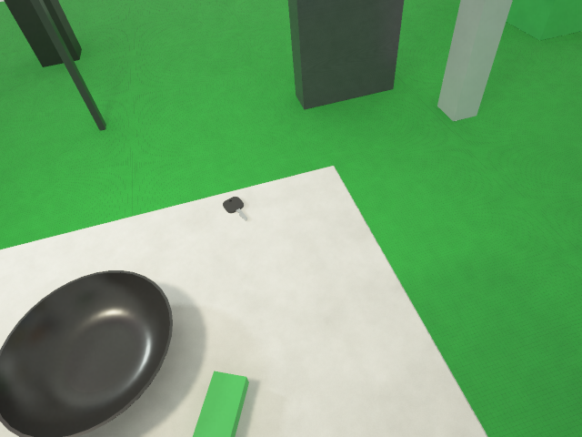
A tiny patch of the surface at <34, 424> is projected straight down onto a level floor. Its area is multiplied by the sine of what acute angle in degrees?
40°
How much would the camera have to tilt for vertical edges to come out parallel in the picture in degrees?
48°
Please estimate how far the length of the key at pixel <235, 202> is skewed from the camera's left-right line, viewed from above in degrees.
56°
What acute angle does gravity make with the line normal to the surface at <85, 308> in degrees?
35°
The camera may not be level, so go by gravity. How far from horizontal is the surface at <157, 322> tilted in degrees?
38°
